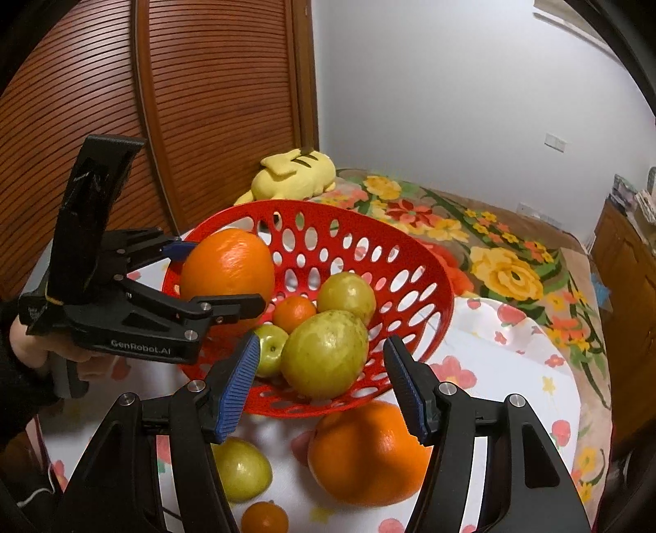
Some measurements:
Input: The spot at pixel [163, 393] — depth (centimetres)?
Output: 20
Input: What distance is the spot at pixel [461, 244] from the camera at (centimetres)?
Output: 83
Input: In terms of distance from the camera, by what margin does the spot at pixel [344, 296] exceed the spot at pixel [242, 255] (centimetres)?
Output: 5
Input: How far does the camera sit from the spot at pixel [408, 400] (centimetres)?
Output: 8
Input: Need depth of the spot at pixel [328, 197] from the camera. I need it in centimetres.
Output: 106
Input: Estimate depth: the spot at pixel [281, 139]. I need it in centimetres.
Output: 104
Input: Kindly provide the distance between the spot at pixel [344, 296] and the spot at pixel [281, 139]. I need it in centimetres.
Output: 105
